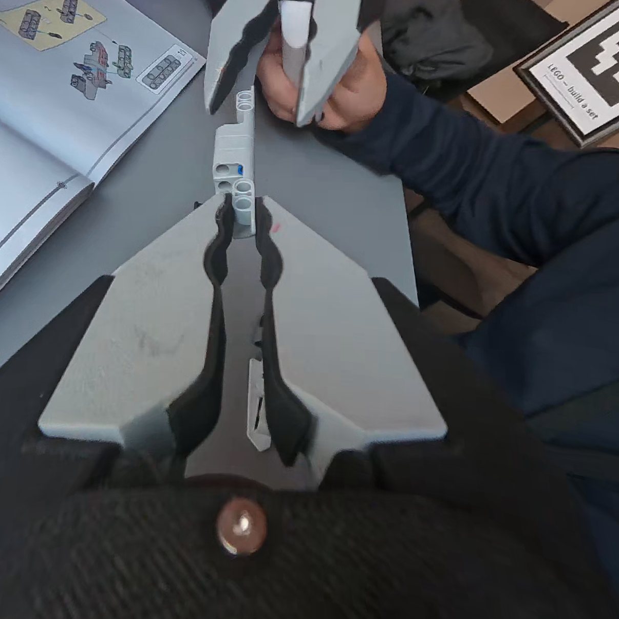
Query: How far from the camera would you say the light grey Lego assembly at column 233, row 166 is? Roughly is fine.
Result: 6 inches.
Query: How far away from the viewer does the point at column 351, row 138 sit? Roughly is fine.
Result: 14 inches.
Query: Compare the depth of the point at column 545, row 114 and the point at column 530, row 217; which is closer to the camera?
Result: The point at column 530, row 217.
